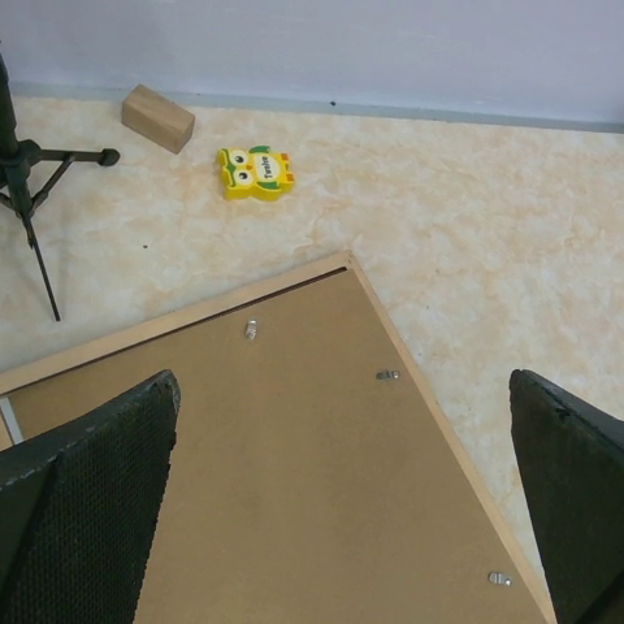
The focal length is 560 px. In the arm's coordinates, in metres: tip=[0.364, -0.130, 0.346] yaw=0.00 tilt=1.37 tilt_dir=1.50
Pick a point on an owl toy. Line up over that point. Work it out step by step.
Owl toy: pixel (256, 176)
Where the gripper would land: (198, 527)
Error right in the image ≈ 0.014 m
Error up in the image ≈ 0.319 m
Image right, in the arm's axes = (cos(yaw), sin(yaw)) = (cos(0.00), sin(0.00)) = (1.000, 0.000)
Image up, in the arm's axes = (-sin(yaw), cos(yaw)) = (0.000, 1.000)
Move = error right × image right + error up × image up = 0.014 × (1.000, 0.000) + 0.319 × (0.000, 1.000) = (0.014, 0.319) m
Target = tip + move = (0.364, -0.130) + (0.014, 0.319) = (0.378, 0.189) m
Length of the move = √(0.014² + 0.319²) = 0.319 m
Lined up already (within 0.02 m)? 0.319 ≥ 0.02, so no
